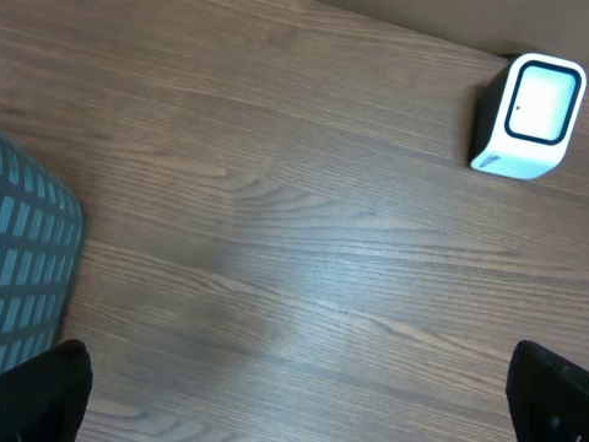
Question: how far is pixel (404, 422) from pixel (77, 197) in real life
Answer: They're about 45.5 cm apart.

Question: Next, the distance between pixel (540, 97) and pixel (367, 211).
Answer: 22.8 cm or so.

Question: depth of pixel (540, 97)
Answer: 44.0 cm from the camera.

